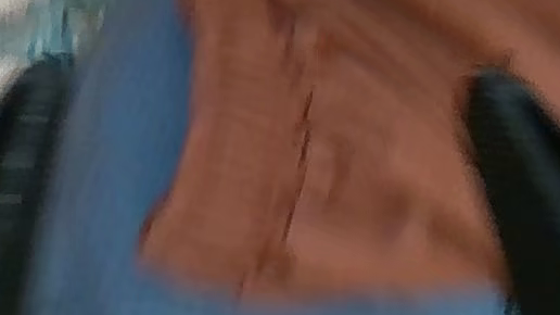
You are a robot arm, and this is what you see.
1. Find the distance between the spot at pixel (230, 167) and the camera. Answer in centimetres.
26.4 centimetres
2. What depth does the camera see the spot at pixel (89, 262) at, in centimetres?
28.5 centimetres
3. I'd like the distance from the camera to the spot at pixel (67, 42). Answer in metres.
0.845 metres
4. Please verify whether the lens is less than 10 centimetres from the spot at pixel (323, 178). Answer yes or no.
no
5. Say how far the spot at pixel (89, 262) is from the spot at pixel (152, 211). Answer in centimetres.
3.6 centimetres
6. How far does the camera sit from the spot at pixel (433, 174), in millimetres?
283 millimetres
